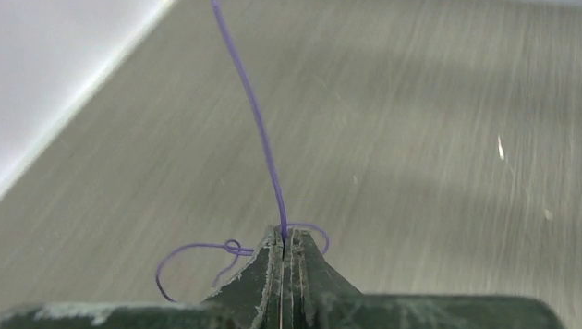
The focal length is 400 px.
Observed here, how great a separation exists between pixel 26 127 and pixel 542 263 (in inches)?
25.30

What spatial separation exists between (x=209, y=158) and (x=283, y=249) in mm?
389

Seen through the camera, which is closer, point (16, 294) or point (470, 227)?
point (470, 227)

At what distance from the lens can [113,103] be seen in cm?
57.8

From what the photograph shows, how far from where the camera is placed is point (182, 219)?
44.5 cm

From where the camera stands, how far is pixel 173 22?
0.677 m

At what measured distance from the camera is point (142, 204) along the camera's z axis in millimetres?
465

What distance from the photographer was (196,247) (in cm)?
42.2

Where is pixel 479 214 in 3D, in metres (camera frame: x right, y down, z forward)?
(0.191, 0.051, 0.398)

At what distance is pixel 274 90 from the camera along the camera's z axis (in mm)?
546

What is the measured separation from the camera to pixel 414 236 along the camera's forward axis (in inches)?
15.53

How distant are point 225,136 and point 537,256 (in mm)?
366

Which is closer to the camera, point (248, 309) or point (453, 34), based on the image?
point (248, 309)

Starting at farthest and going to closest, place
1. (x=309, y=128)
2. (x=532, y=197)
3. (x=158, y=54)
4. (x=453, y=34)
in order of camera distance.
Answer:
1. (x=158, y=54)
2. (x=453, y=34)
3. (x=309, y=128)
4. (x=532, y=197)

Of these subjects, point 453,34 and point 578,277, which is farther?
point 453,34

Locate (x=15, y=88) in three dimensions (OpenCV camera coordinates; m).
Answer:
(-0.360, -0.099, 0.529)

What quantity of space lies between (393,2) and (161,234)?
0.481 metres

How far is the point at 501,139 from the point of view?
44.8cm

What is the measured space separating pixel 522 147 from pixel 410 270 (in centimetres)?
19.7

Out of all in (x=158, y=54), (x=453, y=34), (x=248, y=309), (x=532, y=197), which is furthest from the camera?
(x=158, y=54)

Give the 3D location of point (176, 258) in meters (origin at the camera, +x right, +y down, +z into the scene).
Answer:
(-0.120, 0.099, 0.417)

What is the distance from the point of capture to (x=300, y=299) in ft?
0.261

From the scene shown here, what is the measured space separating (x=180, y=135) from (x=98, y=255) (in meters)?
0.176
